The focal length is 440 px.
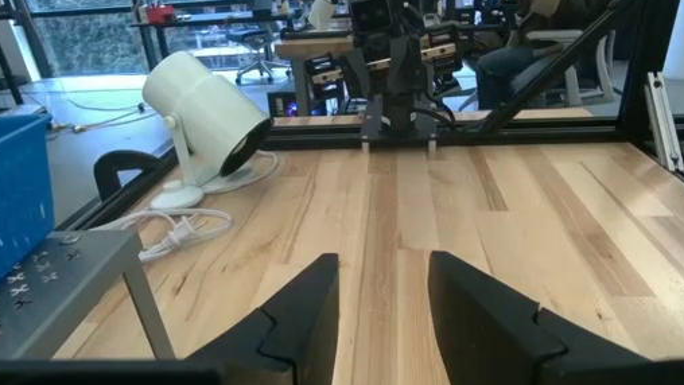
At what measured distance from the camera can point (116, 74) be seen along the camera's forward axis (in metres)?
4.462

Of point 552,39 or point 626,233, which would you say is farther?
point 552,39

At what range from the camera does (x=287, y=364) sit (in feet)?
0.183

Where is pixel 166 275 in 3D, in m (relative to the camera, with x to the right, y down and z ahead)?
(-0.179, 0.084, 0.446)

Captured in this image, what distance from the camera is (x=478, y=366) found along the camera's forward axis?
7.6 cm

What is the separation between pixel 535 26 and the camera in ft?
6.819

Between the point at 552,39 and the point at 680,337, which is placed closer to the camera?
the point at 680,337

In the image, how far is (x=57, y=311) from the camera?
0.551 ft

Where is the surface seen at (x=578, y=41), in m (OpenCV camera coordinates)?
(0.343, -0.220, 0.624)

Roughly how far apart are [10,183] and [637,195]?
1.982 ft

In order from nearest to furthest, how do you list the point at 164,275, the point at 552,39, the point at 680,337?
the point at 680,337, the point at 164,275, the point at 552,39

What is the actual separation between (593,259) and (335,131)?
1.547ft

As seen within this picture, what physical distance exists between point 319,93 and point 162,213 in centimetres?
24.8

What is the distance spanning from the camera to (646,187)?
53.7 cm

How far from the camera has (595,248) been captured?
43.3cm

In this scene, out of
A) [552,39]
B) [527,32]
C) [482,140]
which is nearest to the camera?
[482,140]

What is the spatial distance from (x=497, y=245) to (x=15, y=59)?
17.369ft

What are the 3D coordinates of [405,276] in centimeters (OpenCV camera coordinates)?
(6.2, 8.1, 41.8)

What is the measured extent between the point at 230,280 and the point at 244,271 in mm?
18

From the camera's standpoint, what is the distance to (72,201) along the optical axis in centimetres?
268.2

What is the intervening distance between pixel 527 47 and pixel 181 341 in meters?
2.169

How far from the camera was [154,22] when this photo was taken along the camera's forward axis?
3990 mm

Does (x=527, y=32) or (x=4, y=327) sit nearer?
(x=4, y=327)
